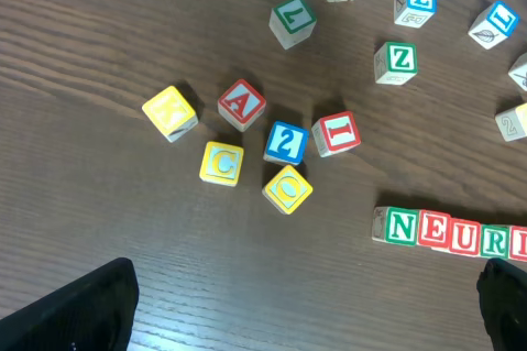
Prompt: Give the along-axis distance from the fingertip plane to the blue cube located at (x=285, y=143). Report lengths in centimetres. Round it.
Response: 20

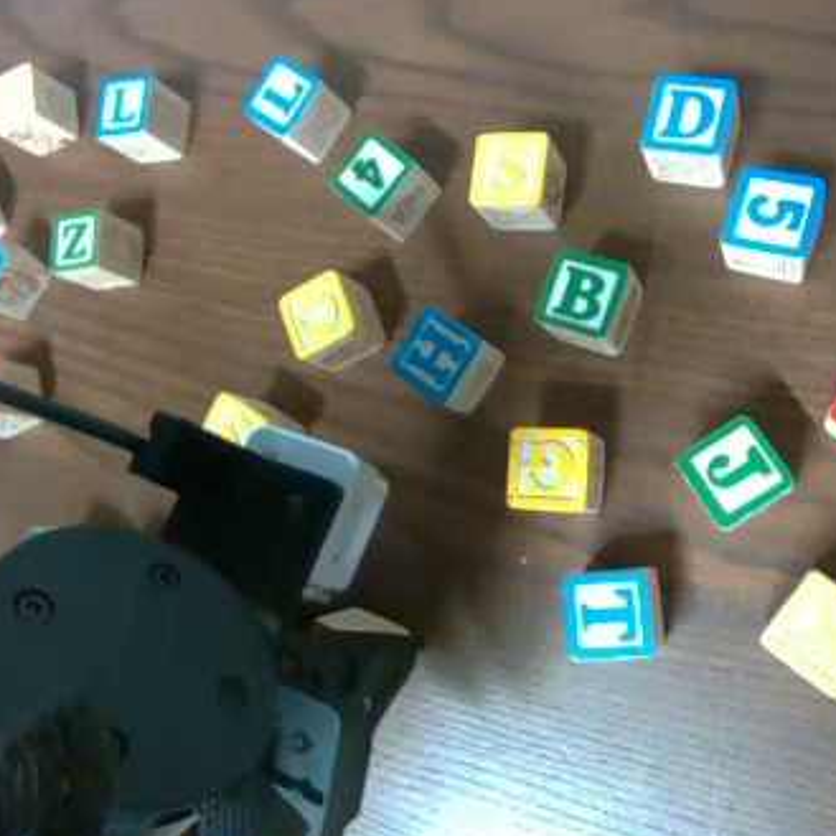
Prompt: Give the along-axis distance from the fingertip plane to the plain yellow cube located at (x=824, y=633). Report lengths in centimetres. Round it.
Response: 14

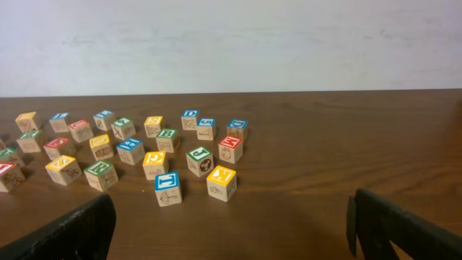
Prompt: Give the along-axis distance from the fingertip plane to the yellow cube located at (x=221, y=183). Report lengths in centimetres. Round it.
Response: 17

